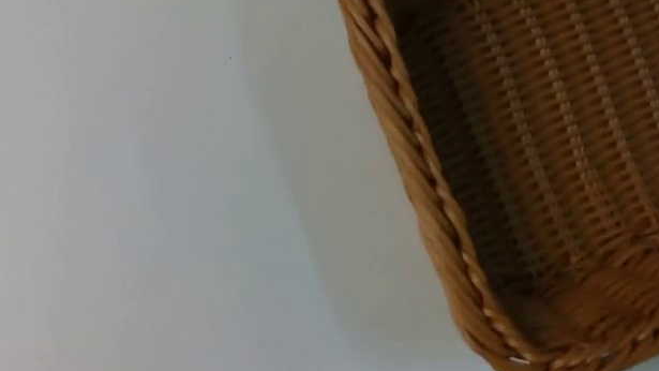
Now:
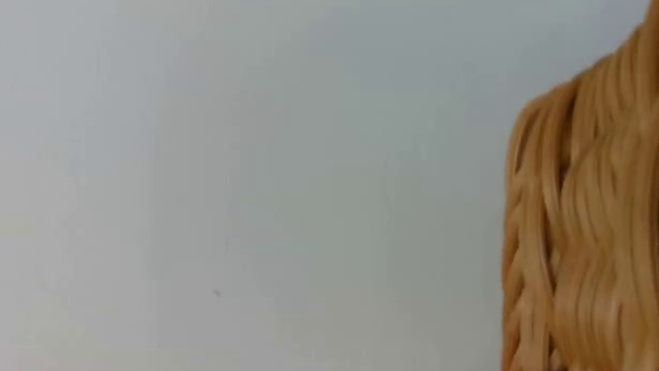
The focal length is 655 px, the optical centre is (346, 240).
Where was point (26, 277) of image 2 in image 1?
[102, 36]
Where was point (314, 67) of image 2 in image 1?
out of view
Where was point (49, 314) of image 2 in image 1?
[117, 59]
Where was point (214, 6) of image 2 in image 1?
out of view
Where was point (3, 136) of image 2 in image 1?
out of view
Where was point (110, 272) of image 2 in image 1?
[152, 35]
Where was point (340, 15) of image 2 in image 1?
out of view
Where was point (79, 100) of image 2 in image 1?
out of view
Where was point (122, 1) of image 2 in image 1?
out of view
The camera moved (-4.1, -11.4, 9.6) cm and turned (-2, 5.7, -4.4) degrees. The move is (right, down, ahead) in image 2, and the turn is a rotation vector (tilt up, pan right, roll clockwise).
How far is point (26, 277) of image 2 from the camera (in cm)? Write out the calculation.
Match in image 1: (102, 36)
Lens distortion: small
With the camera's turn undone = (102, 36) rotated by (2, -5.7, 4.4) degrees = (40, -21)
Parallax in y = -21 - 277 = -298 px
Pixels from centre = -21 - 240 = -261 px
Depth = (focal length × move down - pixels from centre × move ahead) / parallax = (655 × (-11.4) - (-261) × 9.6) / (-298) = (-7467 - (-2505.6)) / (-298) = -4961.4 / (-298) = 16.6 cm
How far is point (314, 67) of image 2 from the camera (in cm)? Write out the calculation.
Match in image 1: out of view, so can't triangulate
Depth by eye ≈ 19.9 cm
